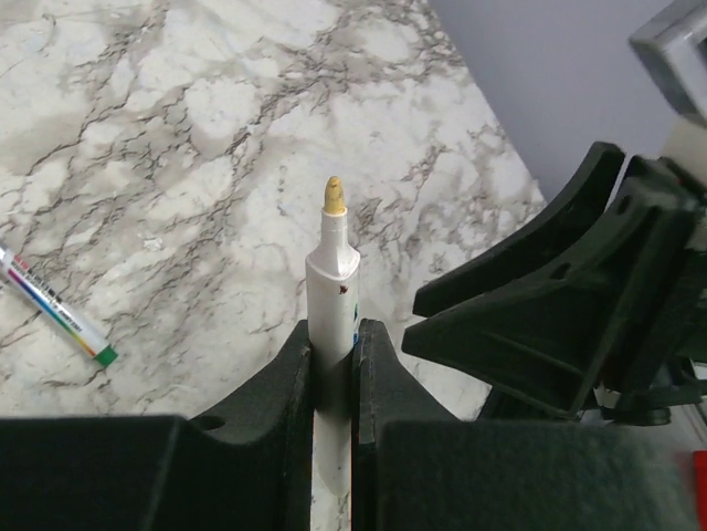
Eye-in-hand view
[request] Roughly how far is the white pen @ (x=333, y=276) from point (x=400, y=81) in the actual scene (m)?
[reply] 0.450 metres.
[request] Please compute the straight-line distance between point (x=275, y=383) and point (x=706, y=464). Use m.
[reply] 0.856 metres.
[request] Estimate the distance from the camera to the white pen @ (x=333, y=276). Use m.
[reply] 0.107 metres.
[request] What's the straight distance from point (x=486, y=194) over to point (x=88, y=487) (m)?
[reply] 0.562 metres.
